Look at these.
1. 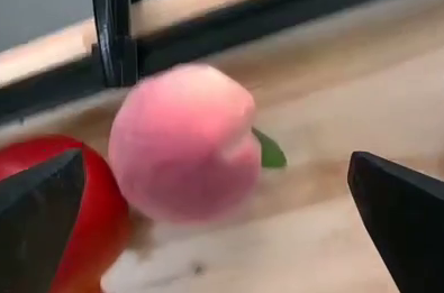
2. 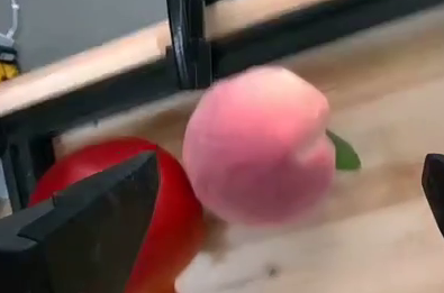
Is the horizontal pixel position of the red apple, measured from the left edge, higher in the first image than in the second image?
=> no
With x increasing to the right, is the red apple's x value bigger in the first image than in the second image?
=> no
